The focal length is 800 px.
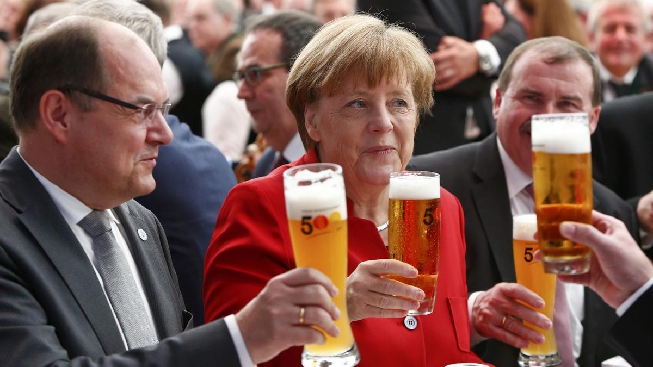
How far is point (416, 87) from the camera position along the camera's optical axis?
242cm

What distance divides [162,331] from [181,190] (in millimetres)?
913

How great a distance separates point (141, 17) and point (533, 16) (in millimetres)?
3191

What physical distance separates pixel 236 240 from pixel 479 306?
2.79ft

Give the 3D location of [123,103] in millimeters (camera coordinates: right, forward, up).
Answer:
(-520, 2049, 206)

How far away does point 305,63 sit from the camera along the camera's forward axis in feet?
7.81

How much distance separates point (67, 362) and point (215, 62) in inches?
204

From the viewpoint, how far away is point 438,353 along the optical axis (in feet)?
7.59

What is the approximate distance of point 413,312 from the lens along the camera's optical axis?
1995 mm

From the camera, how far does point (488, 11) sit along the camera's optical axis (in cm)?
434

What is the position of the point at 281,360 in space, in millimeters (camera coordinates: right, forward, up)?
(-120, 2139, -474)

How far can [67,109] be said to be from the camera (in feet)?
6.61

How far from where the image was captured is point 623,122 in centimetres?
401

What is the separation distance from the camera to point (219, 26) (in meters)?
7.82

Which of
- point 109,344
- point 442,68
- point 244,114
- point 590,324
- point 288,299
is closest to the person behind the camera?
point 288,299

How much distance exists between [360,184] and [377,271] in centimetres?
54

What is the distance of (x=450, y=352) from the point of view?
2.33m

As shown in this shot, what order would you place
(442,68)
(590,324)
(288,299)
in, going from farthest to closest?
(442,68) > (590,324) > (288,299)

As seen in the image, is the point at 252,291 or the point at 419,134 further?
the point at 419,134

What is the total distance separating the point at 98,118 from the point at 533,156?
107 centimetres

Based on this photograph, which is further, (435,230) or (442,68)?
(442,68)

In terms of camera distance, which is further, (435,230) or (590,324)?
(590,324)

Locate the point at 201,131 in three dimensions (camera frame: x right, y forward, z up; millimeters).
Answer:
(-1047, 6688, 432)
